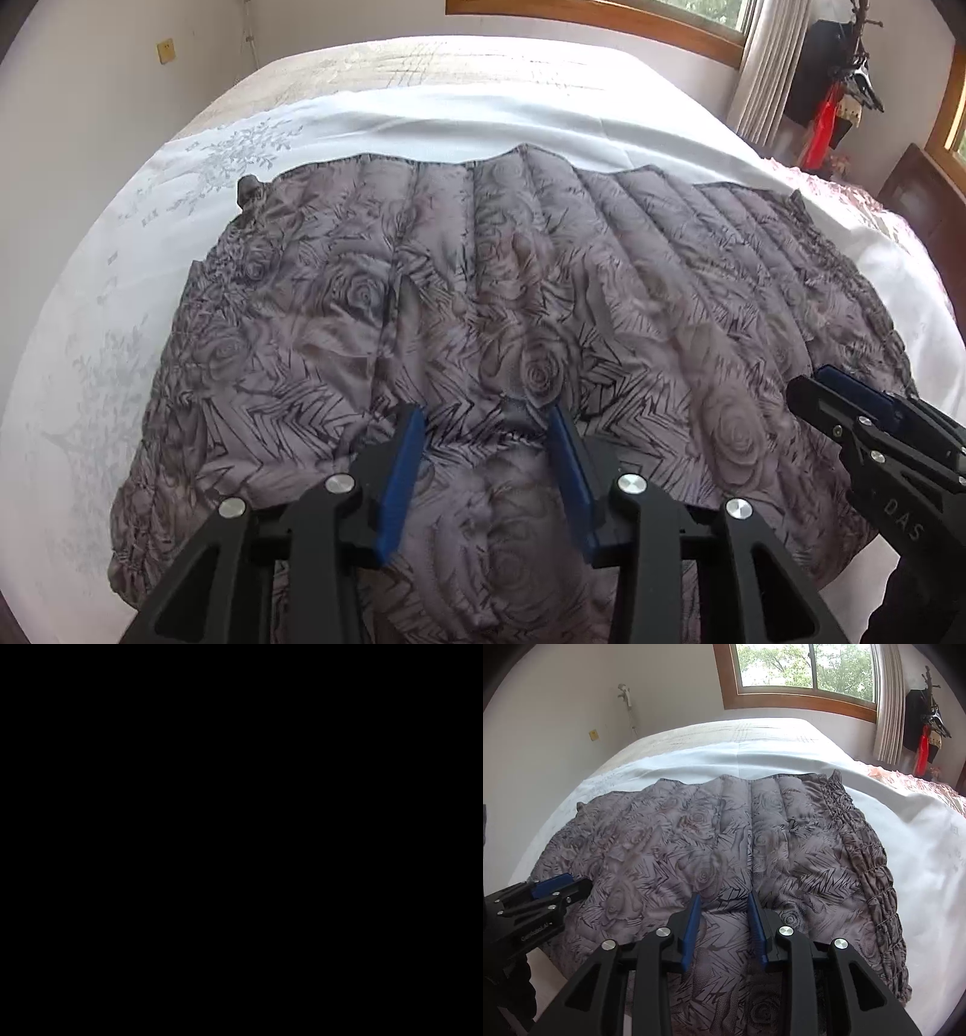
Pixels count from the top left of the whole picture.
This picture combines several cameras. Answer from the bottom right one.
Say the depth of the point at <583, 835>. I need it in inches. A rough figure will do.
approximately 8 inches
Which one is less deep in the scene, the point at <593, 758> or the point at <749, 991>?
the point at <749, 991>
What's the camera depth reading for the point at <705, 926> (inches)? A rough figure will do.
approximately 4 inches
